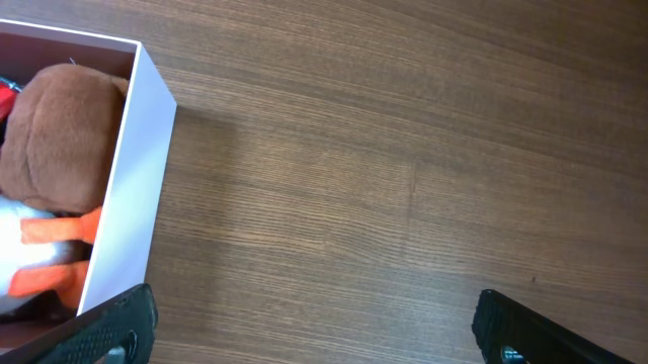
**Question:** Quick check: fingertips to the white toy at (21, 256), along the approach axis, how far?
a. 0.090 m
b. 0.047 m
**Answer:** a.

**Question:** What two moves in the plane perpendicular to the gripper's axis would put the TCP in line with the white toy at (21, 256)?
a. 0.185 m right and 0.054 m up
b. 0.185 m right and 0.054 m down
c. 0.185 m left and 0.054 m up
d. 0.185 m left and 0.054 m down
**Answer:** d.

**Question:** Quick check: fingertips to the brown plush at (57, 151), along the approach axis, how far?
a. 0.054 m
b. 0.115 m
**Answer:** b.

